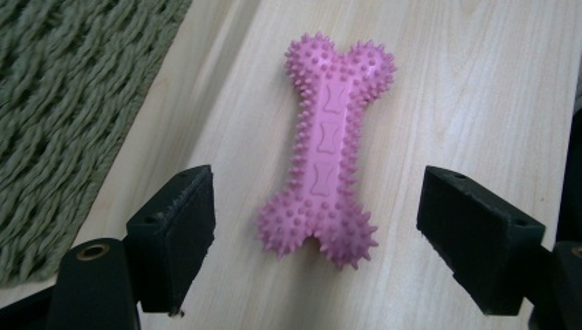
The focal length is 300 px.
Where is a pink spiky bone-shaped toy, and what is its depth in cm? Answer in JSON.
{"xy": [341, 80], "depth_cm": 15.0}
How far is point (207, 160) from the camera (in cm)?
17.2
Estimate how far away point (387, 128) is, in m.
0.172
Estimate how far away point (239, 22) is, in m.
0.190
